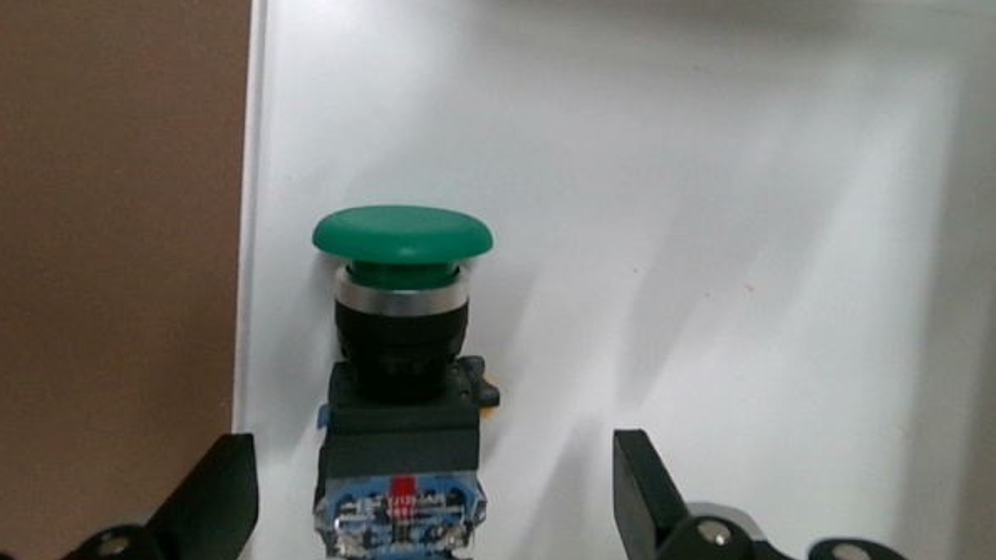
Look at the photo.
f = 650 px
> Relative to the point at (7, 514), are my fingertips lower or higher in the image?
higher
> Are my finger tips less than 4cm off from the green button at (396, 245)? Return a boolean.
false
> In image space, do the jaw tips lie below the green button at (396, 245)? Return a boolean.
true
